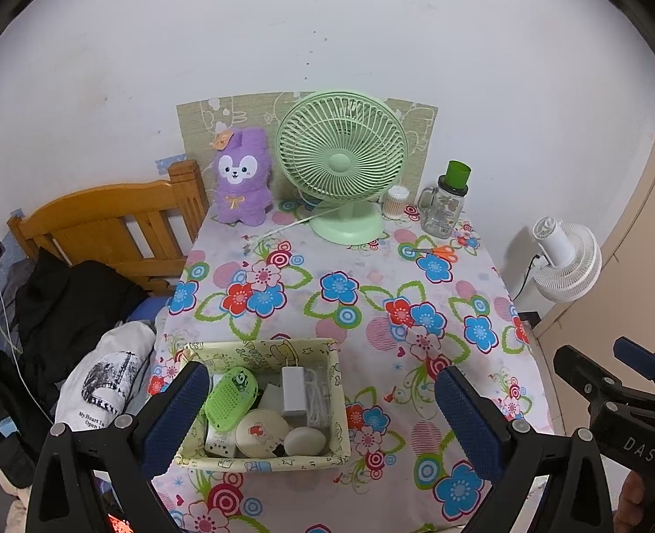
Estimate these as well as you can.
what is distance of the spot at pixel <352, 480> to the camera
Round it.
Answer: Maybe 0.28 m.
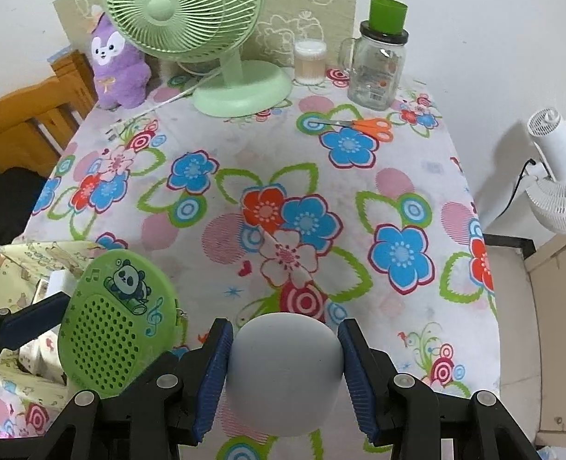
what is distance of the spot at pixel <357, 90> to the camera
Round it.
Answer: Maybe 0.41 m.
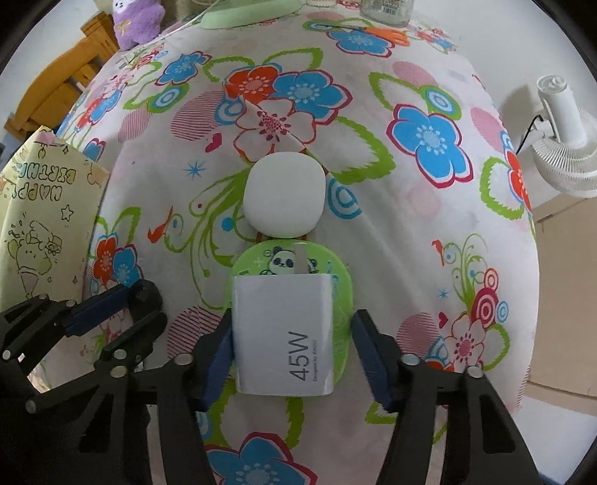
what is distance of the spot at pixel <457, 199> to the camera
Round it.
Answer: Maybe 0.14 m.
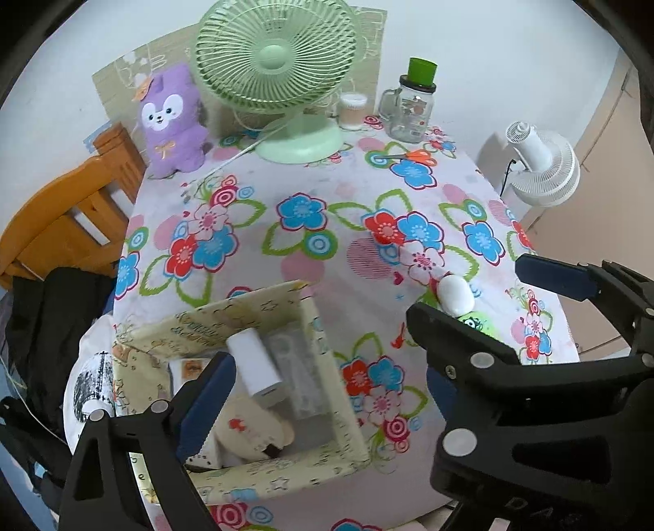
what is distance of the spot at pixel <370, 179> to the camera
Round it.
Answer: Maybe 0.39 m.
